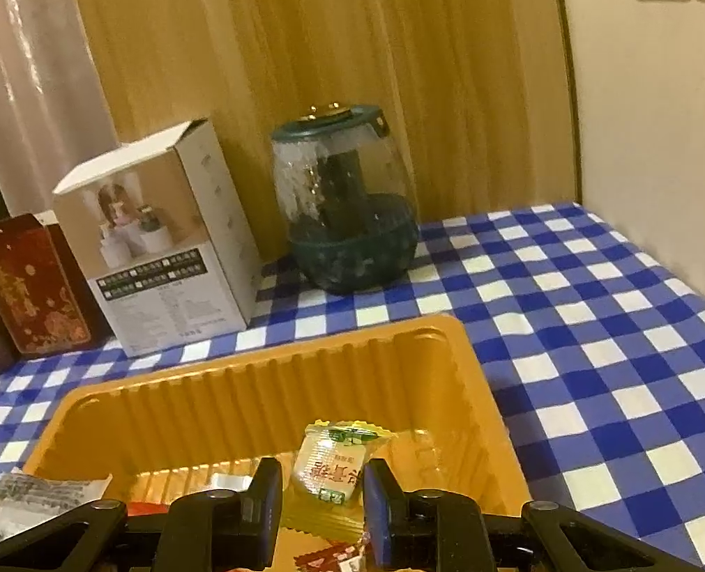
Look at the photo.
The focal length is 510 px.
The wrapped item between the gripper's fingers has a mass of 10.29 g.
Query: What's the distance from my viewpoint to the tray near (470, 366), in cm? Tell me briefly.
Result: That's 26cm.
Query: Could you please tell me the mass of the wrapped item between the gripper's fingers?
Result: 10.29 g
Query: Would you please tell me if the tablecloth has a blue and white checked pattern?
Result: Yes, the tablecloth has a blue and white checked pattern.
Query: distance camera the small yellow-green candy packet near (334, 467)
[cm] Tell me briefly.
Result: 14cm, roughly.
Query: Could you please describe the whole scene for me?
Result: A black two-fingered gripper is at a small wrapped item with yellow and green packaging, over an orange-yellow plastic tray holding a few other wrapped items. The tray sits on a table with a checked cloth, and behind it are a white and brown printed box, a dark red patterned box and a rounded container with a clear upper part and a dark green base. A wood-grain panel and a pale wall are in the background.
Query: So how much further back is pixel (127, 316) than pixel (235, 388), then, in cm? Tell me briefly.
Result: 15cm behind.
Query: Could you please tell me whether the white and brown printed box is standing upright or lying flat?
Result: Standing upright
